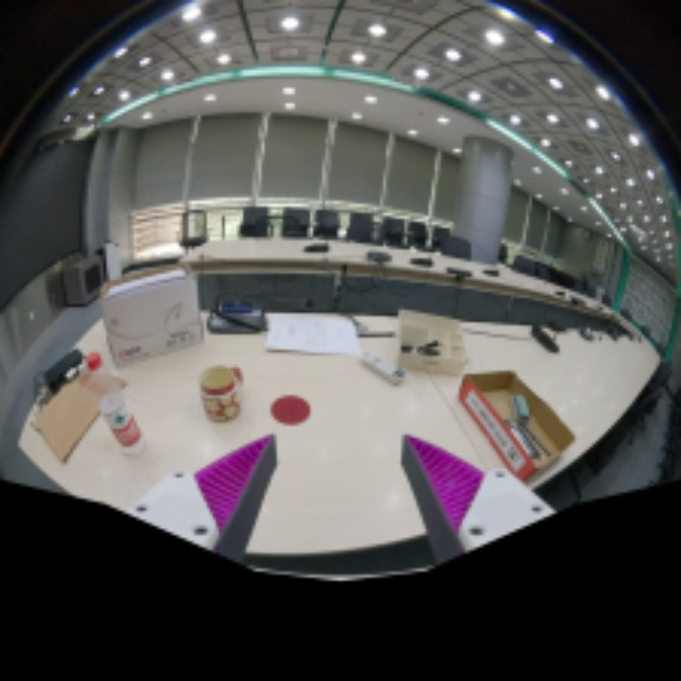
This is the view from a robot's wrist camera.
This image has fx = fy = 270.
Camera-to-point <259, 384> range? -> 0.64 metres
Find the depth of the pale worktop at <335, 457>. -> 0.48 metres
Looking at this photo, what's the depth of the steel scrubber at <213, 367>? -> not in this picture
